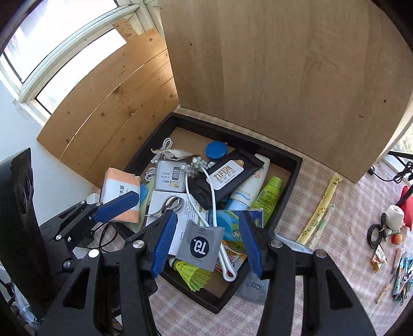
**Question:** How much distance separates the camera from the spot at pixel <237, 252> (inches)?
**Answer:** 10.0 inches

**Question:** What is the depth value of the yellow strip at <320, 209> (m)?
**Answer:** 0.252 meters

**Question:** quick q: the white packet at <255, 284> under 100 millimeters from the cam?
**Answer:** no

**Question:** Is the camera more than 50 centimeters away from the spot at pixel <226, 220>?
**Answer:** no

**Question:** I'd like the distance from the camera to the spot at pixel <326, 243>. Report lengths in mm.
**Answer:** 226 millimeters

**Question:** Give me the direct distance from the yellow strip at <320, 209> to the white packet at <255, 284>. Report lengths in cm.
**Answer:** 19.0 centimeters

